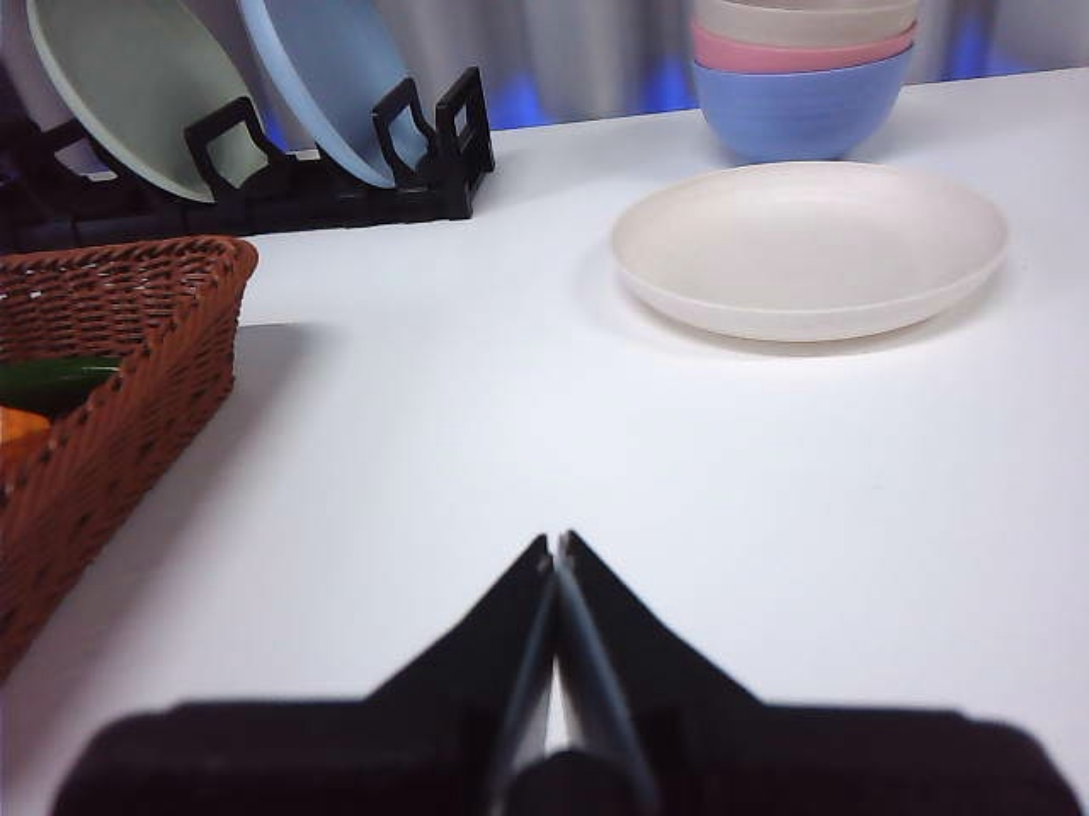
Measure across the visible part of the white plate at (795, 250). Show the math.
Actual span ≈ 19.3 cm
Edges: (615, 251), (1004, 251)
Apparent span = 1004 − 615 = 389 px
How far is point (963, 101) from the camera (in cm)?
66.8
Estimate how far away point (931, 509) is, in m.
0.273
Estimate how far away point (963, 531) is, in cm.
26.3
